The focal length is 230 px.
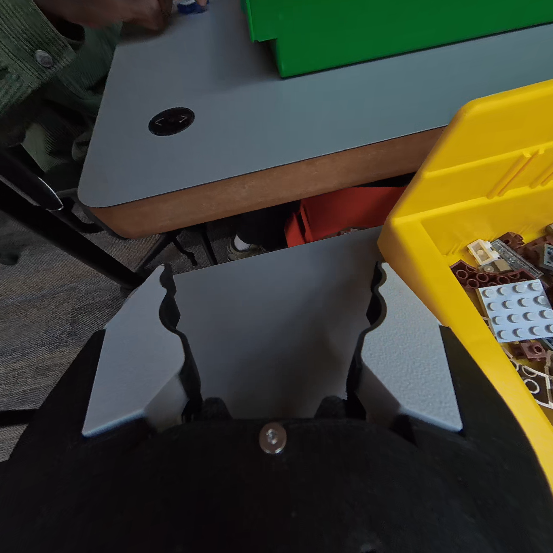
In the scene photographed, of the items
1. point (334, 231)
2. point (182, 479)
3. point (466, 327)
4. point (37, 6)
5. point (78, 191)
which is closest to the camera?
point (182, 479)

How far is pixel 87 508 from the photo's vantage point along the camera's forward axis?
0.041 meters

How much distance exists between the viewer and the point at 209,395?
146 mm

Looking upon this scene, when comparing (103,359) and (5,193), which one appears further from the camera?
(5,193)

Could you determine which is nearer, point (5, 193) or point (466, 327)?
point (466, 327)

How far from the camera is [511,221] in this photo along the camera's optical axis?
0.147 metres

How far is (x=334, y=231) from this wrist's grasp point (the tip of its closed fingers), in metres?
0.655

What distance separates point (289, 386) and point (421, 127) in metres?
0.178

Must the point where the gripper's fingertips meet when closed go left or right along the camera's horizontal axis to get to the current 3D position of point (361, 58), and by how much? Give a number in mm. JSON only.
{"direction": "right", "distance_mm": 67}

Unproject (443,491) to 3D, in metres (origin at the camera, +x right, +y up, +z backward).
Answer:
(0.031, -0.040, -0.043)

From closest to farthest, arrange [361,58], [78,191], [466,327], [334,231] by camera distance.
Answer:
[466,327], [78,191], [361,58], [334,231]

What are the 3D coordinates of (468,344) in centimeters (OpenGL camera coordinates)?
(8.0, -2.8, -9.7)

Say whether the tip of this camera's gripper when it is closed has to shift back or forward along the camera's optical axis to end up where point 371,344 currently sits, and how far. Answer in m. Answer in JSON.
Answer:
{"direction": "back", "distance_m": 0.077}

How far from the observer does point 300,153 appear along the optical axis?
14.3 cm

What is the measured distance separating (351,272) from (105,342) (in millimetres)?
149

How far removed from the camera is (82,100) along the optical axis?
0.367 m

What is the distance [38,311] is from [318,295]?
4.676 ft

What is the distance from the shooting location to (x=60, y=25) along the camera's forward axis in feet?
0.771

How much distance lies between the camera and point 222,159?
148 millimetres

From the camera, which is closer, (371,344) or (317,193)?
(371,344)

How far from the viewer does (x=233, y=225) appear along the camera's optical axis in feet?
3.503

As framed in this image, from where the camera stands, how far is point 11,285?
1130 millimetres

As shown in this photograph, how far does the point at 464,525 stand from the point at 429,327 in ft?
0.178

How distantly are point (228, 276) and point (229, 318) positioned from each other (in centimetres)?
3.4

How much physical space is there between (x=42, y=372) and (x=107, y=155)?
1208 mm

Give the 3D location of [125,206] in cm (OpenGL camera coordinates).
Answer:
(-9.2, 4.2, -14.1)

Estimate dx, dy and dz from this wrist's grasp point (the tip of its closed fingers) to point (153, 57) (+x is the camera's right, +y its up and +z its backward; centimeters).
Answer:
(-12.0, 20.3, -7.6)
